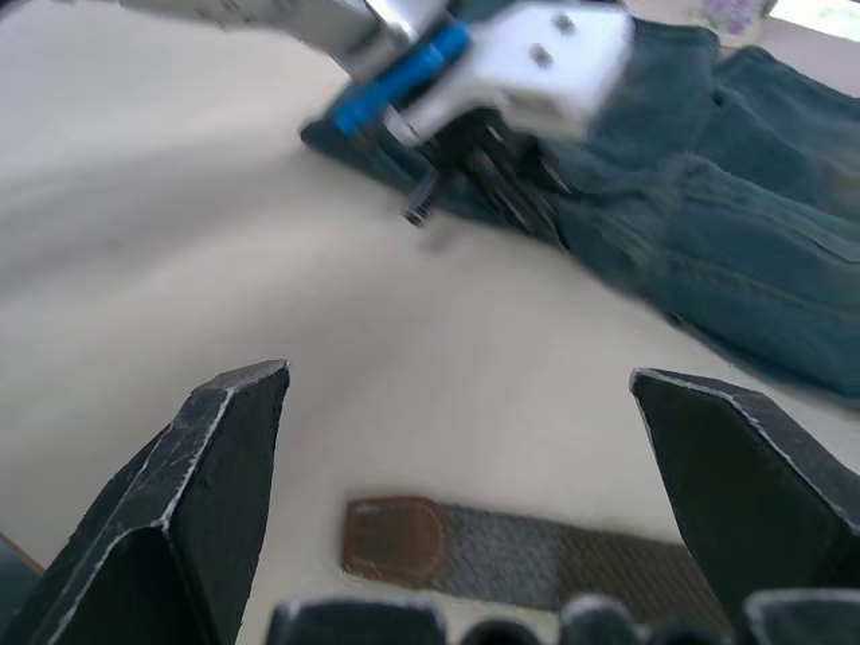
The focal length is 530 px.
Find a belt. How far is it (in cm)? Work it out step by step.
Position in the image: (413, 543)
Opposite edges: (532, 607), (546, 521)
Span in the image = sqrt((546 - 532)^2 + (607 - 521)^2) = 87 px
True span: about 2.9 cm
Distance from the camera = focal length * true span / span in the image = 530 * 2.9 / 87 = 17.7 cm
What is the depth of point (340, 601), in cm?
5.2
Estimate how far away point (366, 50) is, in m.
0.23
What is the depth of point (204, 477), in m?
0.06
